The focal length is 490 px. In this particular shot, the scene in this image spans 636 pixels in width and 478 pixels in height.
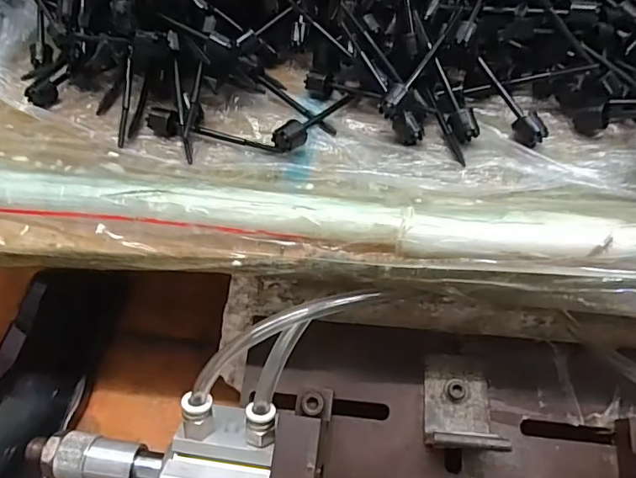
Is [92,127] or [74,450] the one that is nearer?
[74,450]

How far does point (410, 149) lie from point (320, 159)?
5.3 centimetres

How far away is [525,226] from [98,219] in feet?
0.688

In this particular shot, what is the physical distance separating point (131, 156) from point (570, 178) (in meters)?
0.246

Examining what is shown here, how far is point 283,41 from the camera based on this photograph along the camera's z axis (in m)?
0.340

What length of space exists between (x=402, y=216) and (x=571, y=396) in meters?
0.152

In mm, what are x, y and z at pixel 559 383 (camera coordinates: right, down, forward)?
(138, 82, 283)

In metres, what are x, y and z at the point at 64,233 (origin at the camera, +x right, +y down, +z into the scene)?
(-0.133, -0.003, 0.259)

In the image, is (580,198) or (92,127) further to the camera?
(92,127)

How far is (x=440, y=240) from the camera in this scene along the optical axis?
22.6cm

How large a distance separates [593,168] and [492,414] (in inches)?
5.73

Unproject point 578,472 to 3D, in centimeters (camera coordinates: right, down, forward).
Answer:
(14.0, 12.5, 26.5)

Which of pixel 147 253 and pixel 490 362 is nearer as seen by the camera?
pixel 147 253

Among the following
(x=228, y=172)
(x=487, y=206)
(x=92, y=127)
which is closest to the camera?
(x=487, y=206)

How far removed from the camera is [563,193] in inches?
10.05

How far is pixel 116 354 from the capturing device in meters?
0.367

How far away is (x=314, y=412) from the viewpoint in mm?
266

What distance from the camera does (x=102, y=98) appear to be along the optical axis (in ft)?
1.090

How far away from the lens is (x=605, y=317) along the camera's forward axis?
31.0 centimetres

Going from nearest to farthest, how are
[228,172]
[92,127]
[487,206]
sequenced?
[487,206], [228,172], [92,127]

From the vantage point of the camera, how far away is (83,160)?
0.288 metres

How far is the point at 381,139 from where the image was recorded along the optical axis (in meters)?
0.295

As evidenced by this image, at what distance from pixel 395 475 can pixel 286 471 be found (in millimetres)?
85
